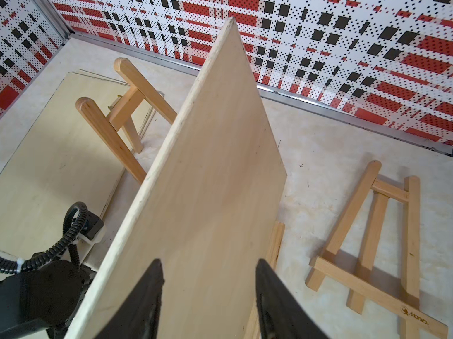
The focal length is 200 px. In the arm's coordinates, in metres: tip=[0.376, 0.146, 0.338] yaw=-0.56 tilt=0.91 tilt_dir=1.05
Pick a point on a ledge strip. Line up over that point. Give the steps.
Ledge strip: at (277, 240)
Where the gripper would land: (211, 266)
Error right in the picture ≈ 0.113 m
Error up in the picture ≈ 0.037 m
Picture right, in the arm's axes = (cos(yaw), sin(yaw)) = (cos(-0.56), sin(-0.56)) = (0.847, -0.531)
Picture up, in the arm's axes = (-sin(yaw), cos(yaw)) = (0.531, 0.847)
Move = error right × picture right + error up × picture up = 0.113 × (0.847, -0.531) + 0.037 × (0.531, 0.847) = (0.115, -0.029) m
Goal = tip + move = (0.376, 0.146) + (0.115, -0.029) = (0.491, 0.117) m
Length of the move = √(0.115² + (-0.029)²) = 0.119 m
Already lined up (within 0.02 m)? 0.119 ≥ 0.02, so no
